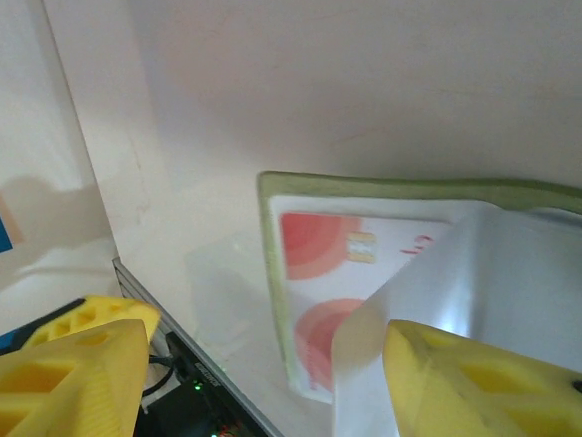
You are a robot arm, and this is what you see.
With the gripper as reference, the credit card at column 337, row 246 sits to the right.
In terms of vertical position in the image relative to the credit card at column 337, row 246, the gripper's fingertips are further down.
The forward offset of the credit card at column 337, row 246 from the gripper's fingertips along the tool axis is 45mm.
